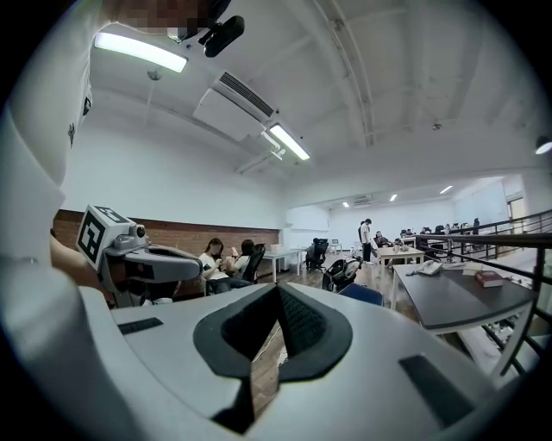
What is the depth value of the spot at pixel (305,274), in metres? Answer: ~3.84 m.
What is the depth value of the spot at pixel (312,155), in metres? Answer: ~3.49 m.
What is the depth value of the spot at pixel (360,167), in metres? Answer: ~2.99 m.
